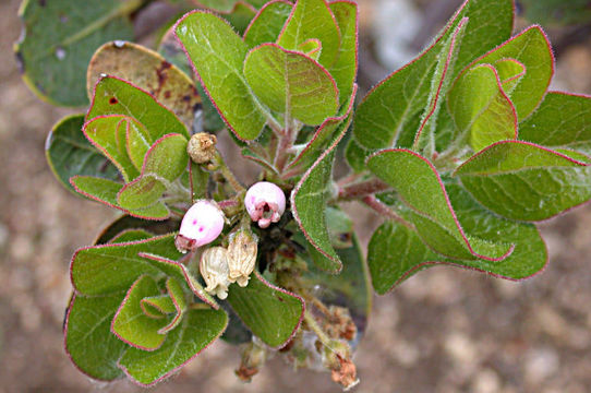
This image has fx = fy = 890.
The hairy leaf located at (431, 205) appears at a camera distance of 11.0 cm.
The depth of the leaf with reddish margin located at (479, 222) is 13.0 cm.
Looking through the camera, the cluster of flowers located at (239, 240) is about 11.2 cm away.
The range offset of the leaf with brown spot located at (146, 75) beyond the pink flower bud located at (200, 226) is 3.2 cm.
The depth of the point at (93, 262) is 11.4 cm.
The distance between the lens and the point at (58, 28) is 18.3 cm.
The depth of the point at (361, 141) is 13.5 cm.
The point at (194, 328) has a depth from the camera of 12.0 cm.
